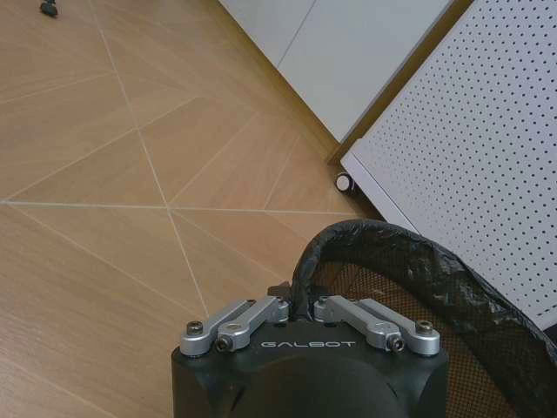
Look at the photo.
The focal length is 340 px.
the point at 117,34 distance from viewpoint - 877 millimetres
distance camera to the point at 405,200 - 787 millimetres
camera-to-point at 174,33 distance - 1100 millimetres
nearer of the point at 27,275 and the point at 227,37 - The point at 27,275
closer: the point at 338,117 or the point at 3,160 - The point at 3,160
